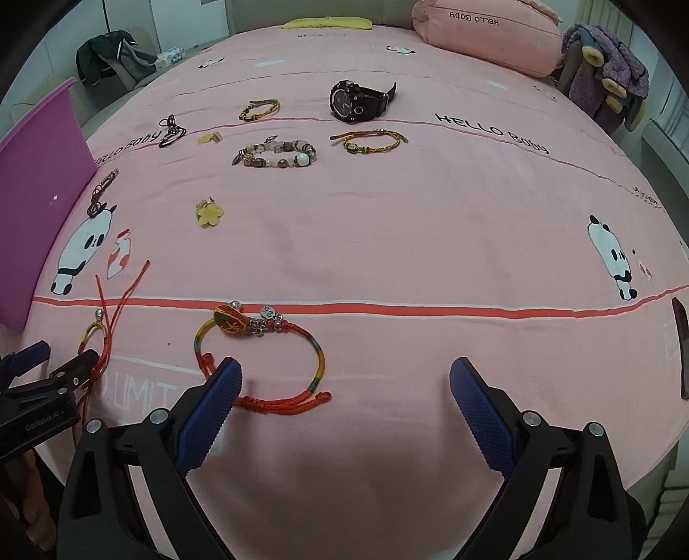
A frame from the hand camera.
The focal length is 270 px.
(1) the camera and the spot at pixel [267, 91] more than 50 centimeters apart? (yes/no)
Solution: no
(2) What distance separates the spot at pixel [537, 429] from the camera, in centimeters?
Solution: 5.8 centimeters
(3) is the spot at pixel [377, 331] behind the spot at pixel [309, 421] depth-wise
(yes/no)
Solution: yes
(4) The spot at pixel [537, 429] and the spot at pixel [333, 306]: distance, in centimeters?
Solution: 11.7 centimeters
